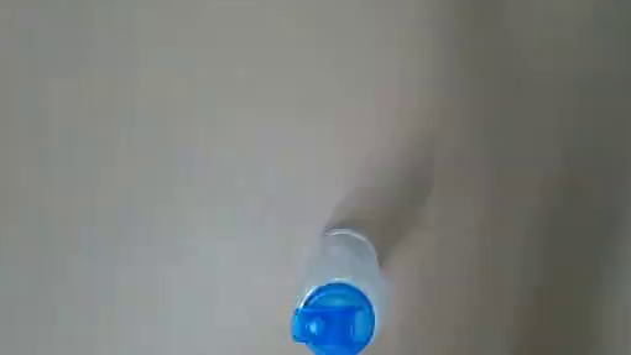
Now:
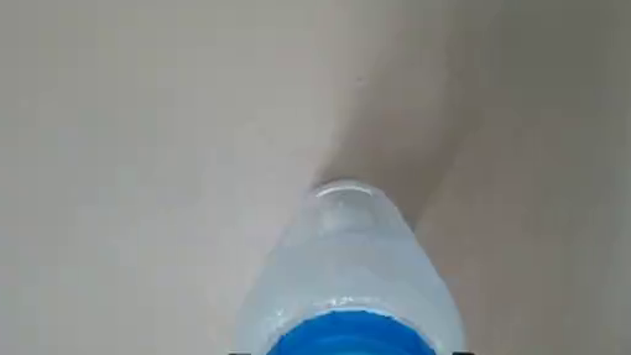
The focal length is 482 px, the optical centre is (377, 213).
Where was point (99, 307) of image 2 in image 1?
[166, 296]
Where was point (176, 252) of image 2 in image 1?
[220, 263]
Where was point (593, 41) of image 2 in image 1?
[488, 147]
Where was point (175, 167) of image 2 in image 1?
[225, 209]
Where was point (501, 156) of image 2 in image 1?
[430, 213]
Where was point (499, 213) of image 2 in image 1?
[427, 249]
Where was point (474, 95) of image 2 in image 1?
[414, 175]
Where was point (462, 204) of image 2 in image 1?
[404, 242]
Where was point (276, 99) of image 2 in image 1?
[292, 171]
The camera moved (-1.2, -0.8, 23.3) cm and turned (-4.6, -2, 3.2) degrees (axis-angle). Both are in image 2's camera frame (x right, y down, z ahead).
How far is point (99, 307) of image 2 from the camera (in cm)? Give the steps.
In image 1: (166, 296)
Lens distortion: small
Without the rotation = (166, 296) rotated by (4.6, 2, -3.2) degrees = (192, 267)
Shift in x = 192 − 99 = 93 px
Pixels from centre = 192 − 377 = -185 px
Depth = (focal length × move right − pixels from centre × move ahead) ÷ shift = (482 × (-1.2) − (-185) × 23.3) ÷ 93 = (-578.4 − (-4310.5)) ÷ 93 = 3732.1 ÷ 93 = 40.1 cm
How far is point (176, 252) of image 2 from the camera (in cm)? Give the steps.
In image 1: (220, 263)
Lens distortion: small
Without the rotation = (220, 263) rotated by (4.6, 2, -3.2) degrees = (241, 232)
Shift in x = 241 − 176 = 65 px
Pixels from centre = 241 − 377 = -136 px
Depth = (focal length × move right − pixels from centre × move ahead) ÷ shift = (482 × (-1.2) − (-136) × 23.3) ÷ 65 = (-578.4 − (-3168.8)) ÷ 65 = 2590.4 ÷ 65 = 39.9 cm
